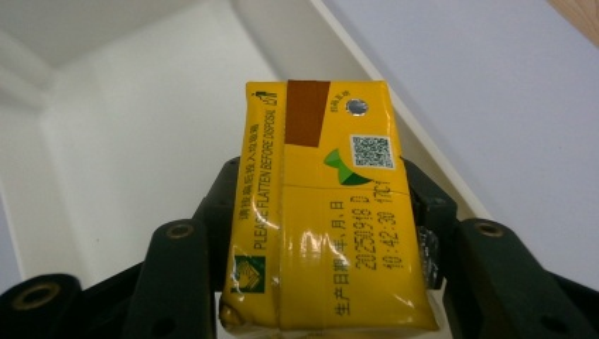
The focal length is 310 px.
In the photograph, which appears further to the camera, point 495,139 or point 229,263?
point 495,139

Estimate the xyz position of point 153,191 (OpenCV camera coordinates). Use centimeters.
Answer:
(-9.7, 1.4, 20.5)

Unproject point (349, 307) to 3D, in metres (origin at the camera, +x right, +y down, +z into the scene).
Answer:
(0.011, 0.029, 0.065)

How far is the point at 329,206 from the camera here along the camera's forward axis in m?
0.076

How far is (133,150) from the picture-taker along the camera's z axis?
0.215 meters

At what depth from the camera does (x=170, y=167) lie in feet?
0.688

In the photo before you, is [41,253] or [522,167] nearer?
[41,253]

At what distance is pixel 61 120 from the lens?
0.225m

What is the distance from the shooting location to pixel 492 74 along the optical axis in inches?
8.76

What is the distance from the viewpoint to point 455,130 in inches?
8.28

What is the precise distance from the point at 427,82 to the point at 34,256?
0.275 meters

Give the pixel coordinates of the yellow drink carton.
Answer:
(325,212)

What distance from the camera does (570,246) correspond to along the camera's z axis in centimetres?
18.3

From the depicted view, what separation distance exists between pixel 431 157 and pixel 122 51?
24.2cm

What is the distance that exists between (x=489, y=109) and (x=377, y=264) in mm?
197

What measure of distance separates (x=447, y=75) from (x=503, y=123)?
5.1 centimetres

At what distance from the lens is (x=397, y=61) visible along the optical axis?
0.231m

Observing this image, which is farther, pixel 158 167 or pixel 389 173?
pixel 158 167
